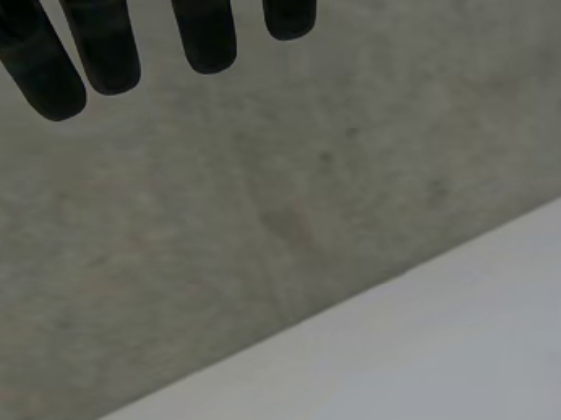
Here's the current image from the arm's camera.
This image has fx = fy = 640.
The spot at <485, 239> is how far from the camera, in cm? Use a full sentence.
Measured from the camera, the spot at <485, 239> is 72 cm away.
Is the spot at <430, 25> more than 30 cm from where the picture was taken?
yes
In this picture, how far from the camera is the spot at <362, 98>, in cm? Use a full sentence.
The distance from the camera to the spot at <362, 98> is 69 cm.
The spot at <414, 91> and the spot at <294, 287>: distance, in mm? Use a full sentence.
The Euclidean distance from the spot at <414, 91> to the spot at <294, 287> measures 253 mm.
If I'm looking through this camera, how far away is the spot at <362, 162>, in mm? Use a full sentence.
The distance from the camera to the spot at <362, 162> is 694 mm.
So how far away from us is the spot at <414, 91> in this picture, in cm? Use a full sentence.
The spot at <414, 91> appears at a camera distance of 71 cm.
